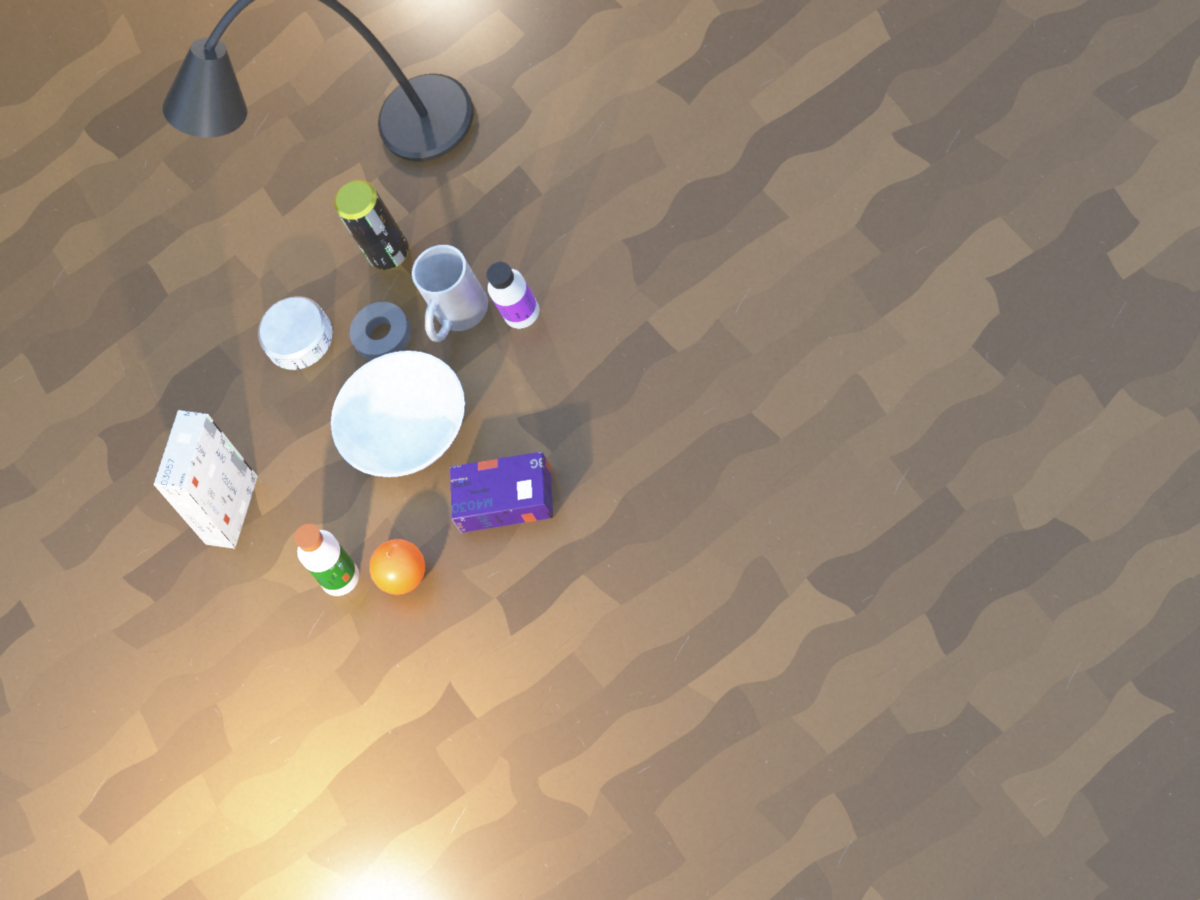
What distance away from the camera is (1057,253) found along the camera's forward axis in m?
3.953

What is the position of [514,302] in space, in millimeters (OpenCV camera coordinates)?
(-100, -172, 4040)

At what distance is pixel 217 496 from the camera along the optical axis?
13.123 feet

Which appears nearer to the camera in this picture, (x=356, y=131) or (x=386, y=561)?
(x=386, y=561)

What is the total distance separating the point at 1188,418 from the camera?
12.538ft

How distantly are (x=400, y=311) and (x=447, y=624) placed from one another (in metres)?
0.410

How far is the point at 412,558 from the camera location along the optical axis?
3.939 meters

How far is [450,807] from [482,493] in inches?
14.50

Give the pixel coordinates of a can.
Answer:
(371,224)

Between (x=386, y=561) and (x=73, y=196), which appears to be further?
(x=73, y=196)

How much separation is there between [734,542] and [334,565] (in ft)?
1.498

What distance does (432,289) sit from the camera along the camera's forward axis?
411.2 centimetres

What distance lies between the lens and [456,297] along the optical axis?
404.7cm

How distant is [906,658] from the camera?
12.413ft

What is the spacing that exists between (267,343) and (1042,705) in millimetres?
1046

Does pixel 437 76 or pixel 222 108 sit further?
pixel 437 76

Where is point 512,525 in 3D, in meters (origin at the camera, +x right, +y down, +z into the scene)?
(-0.101, 0.087, 3.980)

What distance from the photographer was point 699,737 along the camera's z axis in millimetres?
3806
